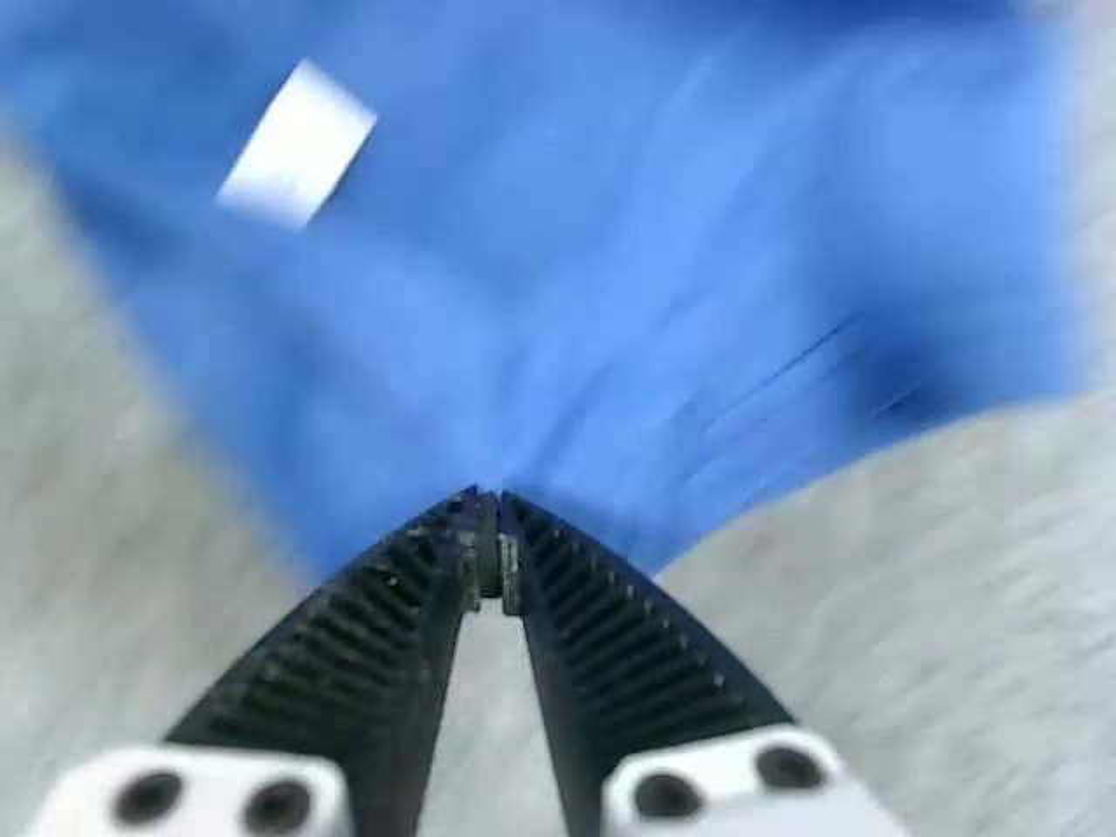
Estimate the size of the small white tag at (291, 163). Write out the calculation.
Actual size ~ 2.8 cm
Opposite edges: (259, 215), (338, 88)
Size in the image = sqrt((338 - 259)**2 + (215 - 88)**2) = 150 px
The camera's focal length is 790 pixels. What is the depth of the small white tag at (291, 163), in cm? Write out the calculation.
Distance = focal length * actual size / size in the image = 790 * 2.8 / 150 = 14.7 cm
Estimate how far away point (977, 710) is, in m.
0.21
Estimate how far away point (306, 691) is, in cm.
9.0
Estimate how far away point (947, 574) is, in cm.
19.1
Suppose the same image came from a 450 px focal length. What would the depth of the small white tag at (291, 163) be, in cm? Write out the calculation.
Distance = focal length * actual size / size in the image = 450 * 2.8 / 150 = 8.4 cm
